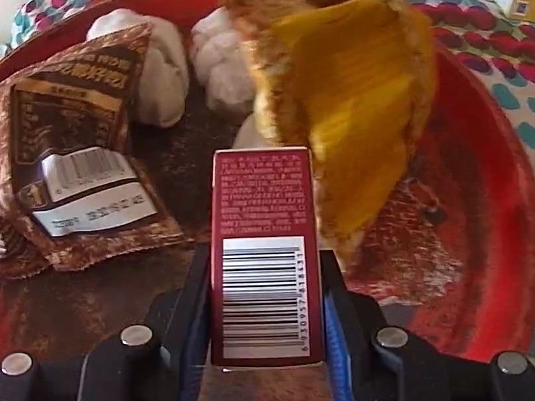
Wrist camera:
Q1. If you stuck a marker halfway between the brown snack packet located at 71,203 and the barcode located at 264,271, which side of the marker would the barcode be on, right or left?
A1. right

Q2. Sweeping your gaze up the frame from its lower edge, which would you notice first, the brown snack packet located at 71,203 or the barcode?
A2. the barcode

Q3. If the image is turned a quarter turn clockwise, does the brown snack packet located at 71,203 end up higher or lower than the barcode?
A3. higher

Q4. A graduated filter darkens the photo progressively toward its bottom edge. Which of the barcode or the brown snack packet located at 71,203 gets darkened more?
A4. the barcode

